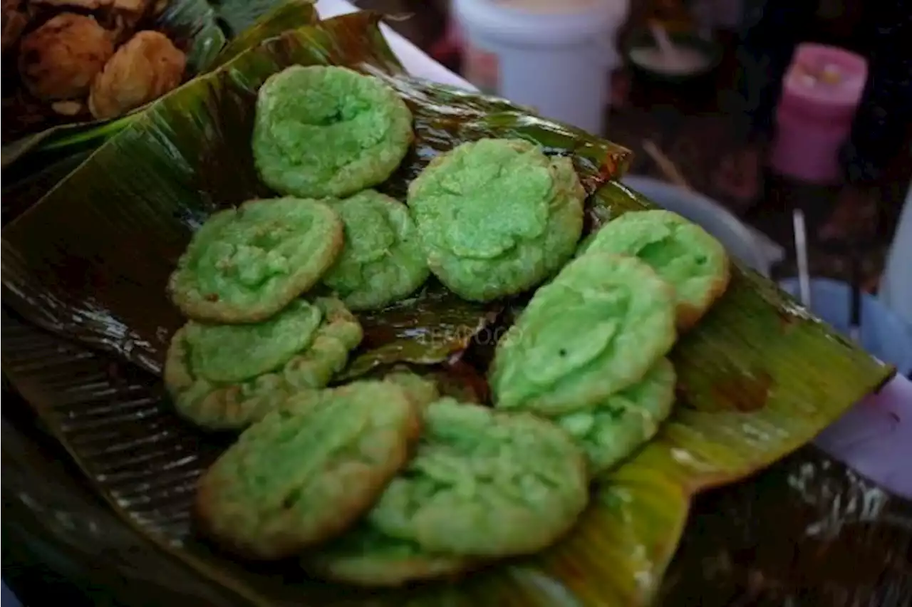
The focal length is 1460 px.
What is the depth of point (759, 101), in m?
1.090
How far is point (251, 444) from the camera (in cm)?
59.0
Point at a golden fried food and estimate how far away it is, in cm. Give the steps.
Pixel: (137, 75)
Endpoints: (90, 110), (176, 46)
Span in pixels = sqrt((176 - 90)^2 + (110 - 46)^2) = 107 px
Physical span: about 5.6 cm
Distance from the camera = focal length * physical span / span in pixels = 1460 * 5.6 / 107 = 76.4 cm
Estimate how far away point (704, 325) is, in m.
0.647
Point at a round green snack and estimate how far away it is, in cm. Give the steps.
Pixel: (308, 470)
Endpoints: (207, 532), (413, 405)
Span in pixels = sqrt((413 - 207)^2 + (532 - 405)^2) = 242 px
Physical span: about 9.5 cm
Distance from the camera = focal length * physical span / span in pixels = 1460 * 9.5 / 242 = 57.3 cm
